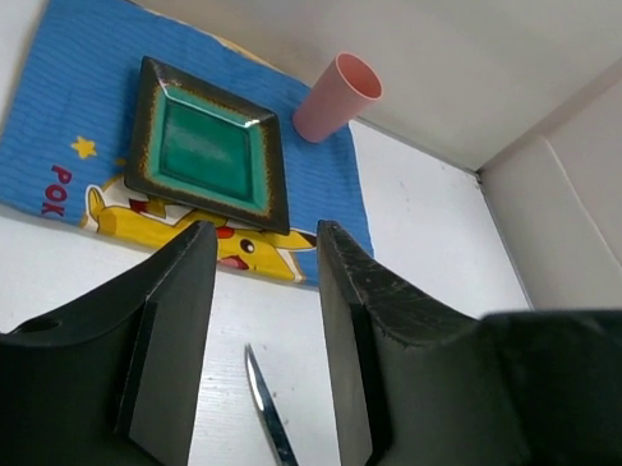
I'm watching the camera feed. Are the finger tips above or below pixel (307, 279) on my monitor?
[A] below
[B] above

[B] above

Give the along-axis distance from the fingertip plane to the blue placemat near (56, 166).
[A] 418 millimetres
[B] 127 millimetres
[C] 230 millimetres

[C] 230 millimetres

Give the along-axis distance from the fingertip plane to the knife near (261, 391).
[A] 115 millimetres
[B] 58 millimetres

[B] 58 millimetres

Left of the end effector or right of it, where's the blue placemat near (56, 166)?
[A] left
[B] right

[A] left

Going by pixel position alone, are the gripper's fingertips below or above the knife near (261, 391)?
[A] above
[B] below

[A] above

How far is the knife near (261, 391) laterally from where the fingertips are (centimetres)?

Left by 1.5 centimetres

